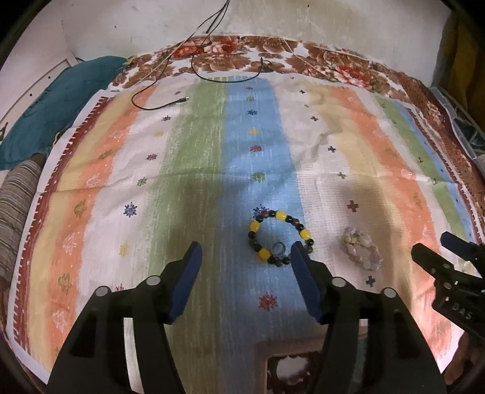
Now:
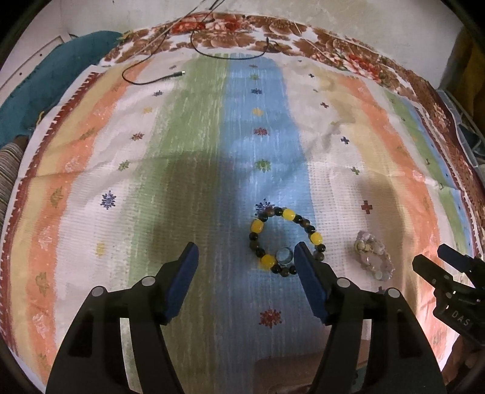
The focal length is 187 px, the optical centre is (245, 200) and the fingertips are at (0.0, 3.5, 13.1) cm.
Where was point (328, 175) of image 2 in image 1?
[315, 181]
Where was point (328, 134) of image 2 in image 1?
[316, 145]
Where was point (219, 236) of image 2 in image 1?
[223, 235]
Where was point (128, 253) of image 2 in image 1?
[148, 252]
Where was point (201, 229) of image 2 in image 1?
[208, 230]
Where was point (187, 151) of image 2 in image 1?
[195, 168]
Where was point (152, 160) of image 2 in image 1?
[166, 176]
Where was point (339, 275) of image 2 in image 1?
[333, 273]
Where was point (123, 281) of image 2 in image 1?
[144, 274]
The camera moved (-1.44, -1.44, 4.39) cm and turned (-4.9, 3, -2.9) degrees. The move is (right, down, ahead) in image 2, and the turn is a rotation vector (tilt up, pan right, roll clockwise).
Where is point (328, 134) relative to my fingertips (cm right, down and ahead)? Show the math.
Same point in image 1: (316, 145)
Lens distortion: too large to triangulate
Estimated depth ≈ 26.7 cm
Right of the camera ≈ 13.4 cm
Down from the camera ≈ -10.5 cm
From the fingertips = (right, down, depth) - fingertips = (13.4, -10.5, 26.7) - (0.0, 3.5, 13.1) = (13.4, -14.0, 13.6) cm
Between the fingers? no
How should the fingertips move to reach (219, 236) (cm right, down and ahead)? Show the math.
Same point in image 1: (223, 235)
Lens distortion: small
Corrected for the turn = (223, 235) rotated by (4.9, -3, 2.9) degrees = (212, 217)
Parallax in y = 217 - 236 = -19 px
Pixels from centre = 217 - 200 = 17 px
Depth = (focal length · move down - pixels from centre · move ahead) / parallax = (187 · (-1.44) - 17 · 4.39) / (-19) = (-269.28 - 74.63) / (-19) = -343.91 / (-19) = 18.1 cm
Right of the camera = (x - centre x) · depth / focal length = (219 - 245) · 18.1 / 187 = -2.5 cm
Down from the camera = (y - centre y) · depth / focal length = (236 - 200) · 18.1 / 187 = 3.5 cm
From the fingertips = (right, down, depth) - fingertips = (-2.5, 3.5, 18.1) - (0.0, 3.5, 13.1) = (-2.5, 0.0, 5.0) cm
Between the fingers? no
